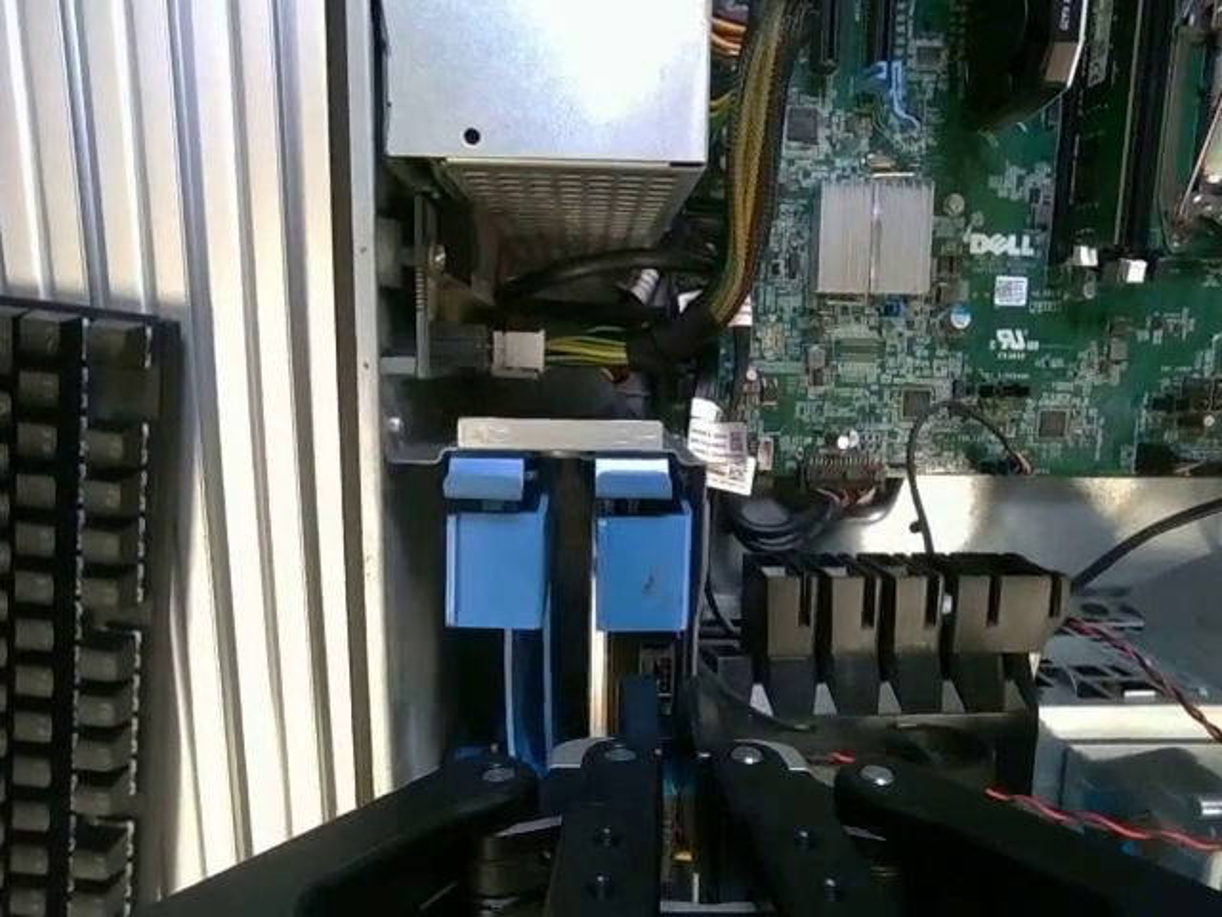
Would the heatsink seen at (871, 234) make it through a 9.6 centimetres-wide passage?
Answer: yes
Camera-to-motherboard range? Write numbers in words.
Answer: thirty centimetres
